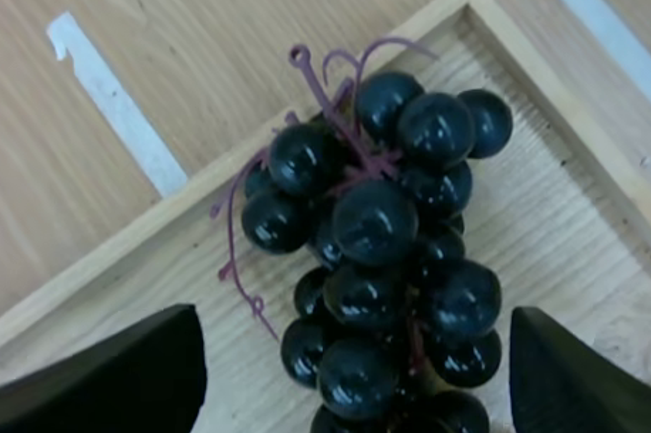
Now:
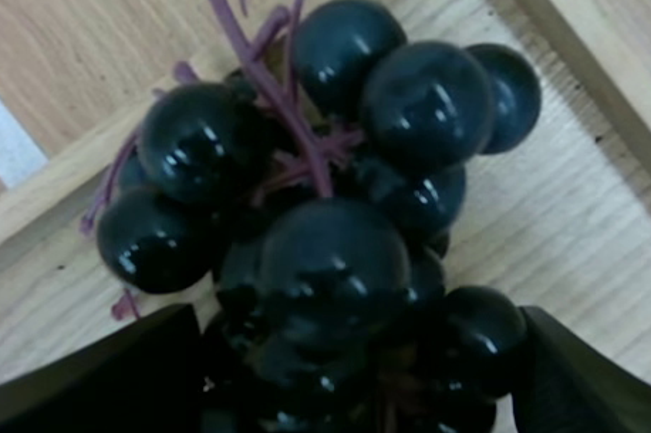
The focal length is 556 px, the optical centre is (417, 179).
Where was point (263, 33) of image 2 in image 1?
[338, 95]
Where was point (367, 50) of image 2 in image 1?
[400, 101]
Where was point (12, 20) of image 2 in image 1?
[169, 85]
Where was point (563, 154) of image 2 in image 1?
[538, 173]
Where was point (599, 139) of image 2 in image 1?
[564, 163]
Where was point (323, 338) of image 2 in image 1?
[366, 259]
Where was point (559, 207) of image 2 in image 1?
[535, 211]
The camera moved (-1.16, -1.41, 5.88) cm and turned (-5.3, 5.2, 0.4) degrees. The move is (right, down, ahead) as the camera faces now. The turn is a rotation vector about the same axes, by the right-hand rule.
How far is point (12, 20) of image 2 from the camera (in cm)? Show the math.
Match in image 1: (169, 85)
Lens distortion: small
Corrected for the turn = (169, 85) rotated by (5.3, -5.2, -0.4) degrees = (99, 27)
Shift in x = 99 - 12 = 87 px
Pixels from centre = 99 - 417 = -318 px
Depth = (focal length * move right - pixels from centre * move ahead) / shift = (556 * (-1.16) - (-318) * 5.88) / 87 = (-644.96 - (-1869.84)) / 87 = 1224.88 / 87 = 14.1 cm
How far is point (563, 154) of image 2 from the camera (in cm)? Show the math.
Match in image 1: (538, 173)
Lens distortion: small
Corrected for the turn = (538, 173) rotated by (5.3, -5.2, -0.4) degrees = (486, 121)
Shift in x = 486 - 563 = -77 px
Pixels from centre = 486 - 417 = 69 px
Depth = (focal length * move right - pixels from centre * move ahead) / shift = (556 * (-1.16) - 69 * 5.88) / (-77) = (-644.96 - 405.72) / (-77) = -1050.68 / (-77) = 13.6 cm
